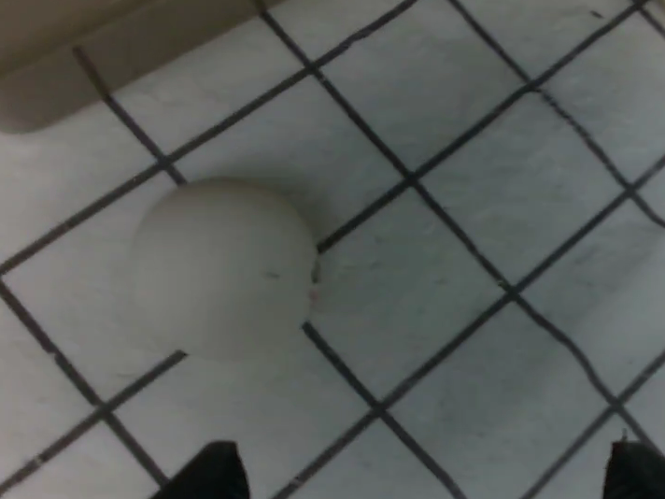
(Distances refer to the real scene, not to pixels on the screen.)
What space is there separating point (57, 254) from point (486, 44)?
0.434 feet

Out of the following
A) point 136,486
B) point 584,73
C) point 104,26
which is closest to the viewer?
point 104,26

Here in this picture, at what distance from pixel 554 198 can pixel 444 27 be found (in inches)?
2.36

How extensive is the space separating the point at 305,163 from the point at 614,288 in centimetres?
8.9

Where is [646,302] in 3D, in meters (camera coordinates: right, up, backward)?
(0.086, -0.014, -0.223)

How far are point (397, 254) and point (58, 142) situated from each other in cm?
8.6

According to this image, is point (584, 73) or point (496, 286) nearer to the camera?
point (496, 286)

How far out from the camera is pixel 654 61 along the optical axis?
25.7cm

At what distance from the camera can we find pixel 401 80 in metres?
0.237

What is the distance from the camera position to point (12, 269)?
19.6 centimetres

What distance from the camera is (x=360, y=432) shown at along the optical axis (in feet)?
0.645

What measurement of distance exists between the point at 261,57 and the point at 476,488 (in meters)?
0.125

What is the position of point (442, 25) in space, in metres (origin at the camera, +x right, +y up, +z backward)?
(0.032, 0.065, -0.246)

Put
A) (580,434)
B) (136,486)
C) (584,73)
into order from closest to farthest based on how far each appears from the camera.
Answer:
(136,486) < (580,434) < (584,73)

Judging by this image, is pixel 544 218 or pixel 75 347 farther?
pixel 544 218

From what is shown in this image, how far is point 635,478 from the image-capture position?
0.099 m

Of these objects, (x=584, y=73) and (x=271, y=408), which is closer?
(x=271, y=408)

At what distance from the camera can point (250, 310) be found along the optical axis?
0.188 m

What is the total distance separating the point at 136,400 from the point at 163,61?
0.083 metres

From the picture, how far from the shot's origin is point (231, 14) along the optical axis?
215mm

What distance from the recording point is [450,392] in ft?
0.670

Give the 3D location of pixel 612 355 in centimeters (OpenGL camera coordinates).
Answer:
(7.3, -2.8, -21.6)

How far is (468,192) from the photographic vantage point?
227mm
